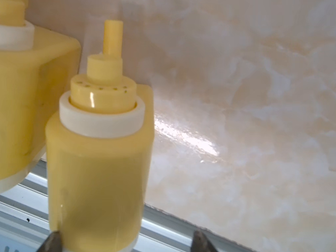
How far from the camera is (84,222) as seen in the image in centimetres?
8.4

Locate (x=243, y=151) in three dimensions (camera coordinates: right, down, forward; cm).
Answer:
(5.3, 1.7, 17.8)

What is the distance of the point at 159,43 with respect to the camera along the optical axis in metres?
0.14

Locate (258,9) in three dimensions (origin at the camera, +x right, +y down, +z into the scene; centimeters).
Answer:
(5.1, -6.3, 14.0)

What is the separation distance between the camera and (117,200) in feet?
0.28

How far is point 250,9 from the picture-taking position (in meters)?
0.14

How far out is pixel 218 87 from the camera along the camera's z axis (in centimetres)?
15.7

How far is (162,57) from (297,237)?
0.18 metres

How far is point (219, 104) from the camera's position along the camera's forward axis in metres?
0.16

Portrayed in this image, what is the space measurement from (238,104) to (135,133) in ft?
0.33

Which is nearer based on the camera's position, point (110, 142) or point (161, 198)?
point (110, 142)

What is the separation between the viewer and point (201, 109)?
0.532ft

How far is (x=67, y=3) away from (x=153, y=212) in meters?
0.17

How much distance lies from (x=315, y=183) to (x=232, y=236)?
7.6 centimetres

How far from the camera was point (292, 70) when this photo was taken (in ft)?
0.51

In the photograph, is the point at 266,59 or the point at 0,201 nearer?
the point at 266,59
